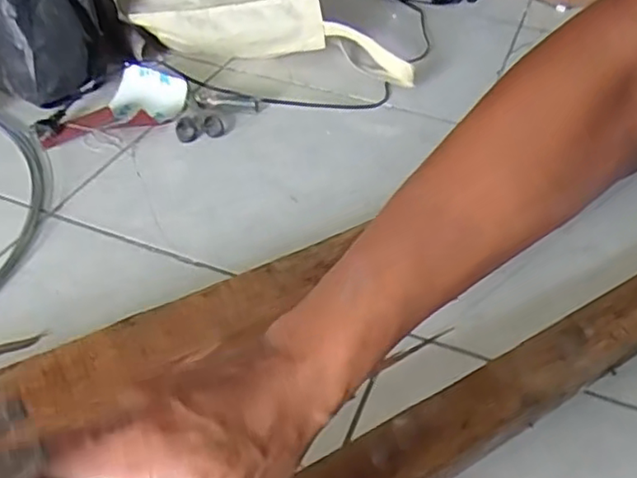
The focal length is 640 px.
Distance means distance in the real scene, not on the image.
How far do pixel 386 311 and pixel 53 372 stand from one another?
260 millimetres

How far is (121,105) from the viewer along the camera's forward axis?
2.914 feet

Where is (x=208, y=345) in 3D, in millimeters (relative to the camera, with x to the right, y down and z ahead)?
(-83, 80, 482)

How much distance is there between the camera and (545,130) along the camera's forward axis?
31.7cm

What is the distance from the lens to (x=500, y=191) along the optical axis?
0.32 meters

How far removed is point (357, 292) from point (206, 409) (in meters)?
0.09

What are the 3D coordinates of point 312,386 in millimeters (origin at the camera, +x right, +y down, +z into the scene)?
(-3, 70, 308)

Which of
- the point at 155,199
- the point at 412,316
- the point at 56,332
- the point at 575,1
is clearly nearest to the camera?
the point at 412,316

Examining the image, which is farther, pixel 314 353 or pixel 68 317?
pixel 68 317

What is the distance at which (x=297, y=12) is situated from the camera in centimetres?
92.3

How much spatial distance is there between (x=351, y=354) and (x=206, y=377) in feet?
0.23

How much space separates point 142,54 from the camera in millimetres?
978

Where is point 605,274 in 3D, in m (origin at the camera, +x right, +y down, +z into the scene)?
(0.347, 0.042, 0.778)

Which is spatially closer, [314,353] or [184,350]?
[314,353]

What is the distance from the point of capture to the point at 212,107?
0.88 meters

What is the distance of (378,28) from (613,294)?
32.13 inches

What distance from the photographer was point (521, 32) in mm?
1174

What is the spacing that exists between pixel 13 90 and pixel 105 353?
1.856 feet

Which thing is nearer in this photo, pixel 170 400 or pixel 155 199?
pixel 170 400

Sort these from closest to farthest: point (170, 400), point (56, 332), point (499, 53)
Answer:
1. point (170, 400)
2. point (56, 332)
3. point (499, 53)

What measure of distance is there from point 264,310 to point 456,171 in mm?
231

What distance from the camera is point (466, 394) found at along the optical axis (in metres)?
0.47

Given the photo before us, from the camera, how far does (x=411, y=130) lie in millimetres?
916
